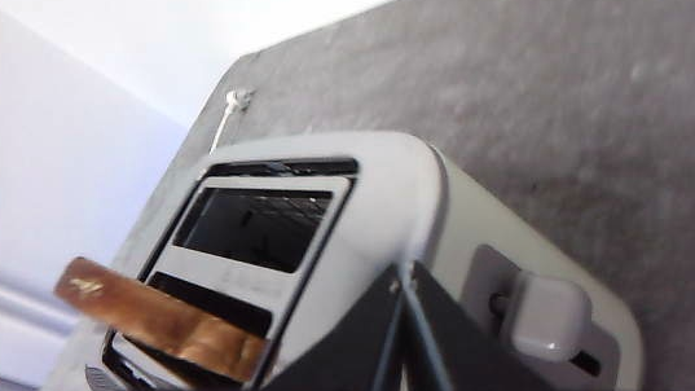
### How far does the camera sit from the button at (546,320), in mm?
200 millimeters

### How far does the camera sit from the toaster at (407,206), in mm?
208 millimeters

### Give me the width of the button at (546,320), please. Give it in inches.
1.1 inches

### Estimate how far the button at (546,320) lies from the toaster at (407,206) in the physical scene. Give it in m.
0.062 meters

